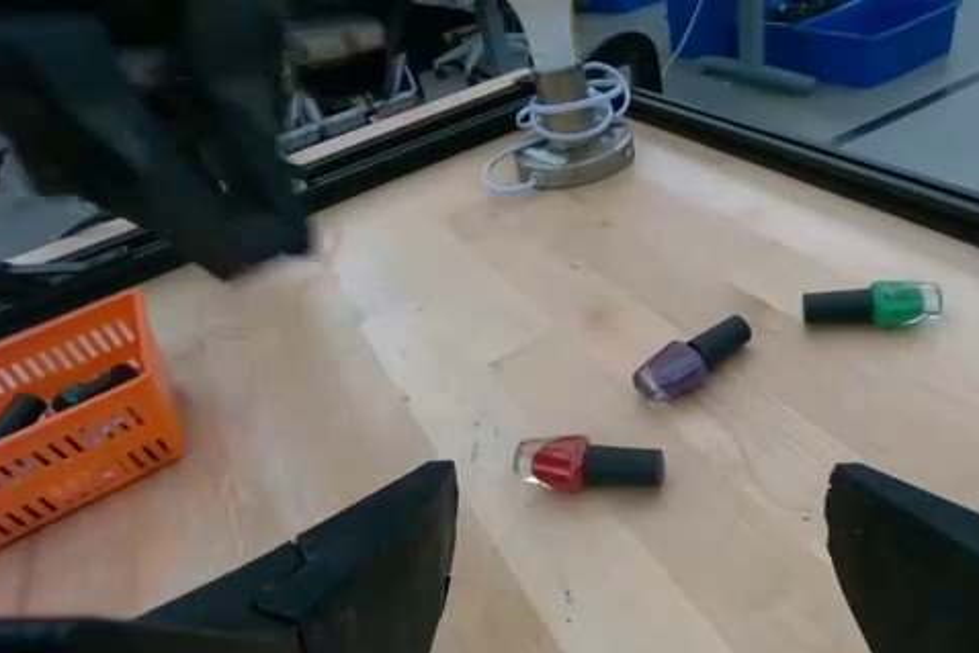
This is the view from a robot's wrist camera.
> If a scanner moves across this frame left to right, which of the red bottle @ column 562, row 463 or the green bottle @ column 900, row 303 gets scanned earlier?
the red bottle
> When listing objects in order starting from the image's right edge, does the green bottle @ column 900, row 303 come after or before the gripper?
before
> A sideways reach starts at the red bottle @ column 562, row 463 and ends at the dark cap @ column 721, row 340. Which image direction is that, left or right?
right
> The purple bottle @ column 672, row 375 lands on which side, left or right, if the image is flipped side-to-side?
left
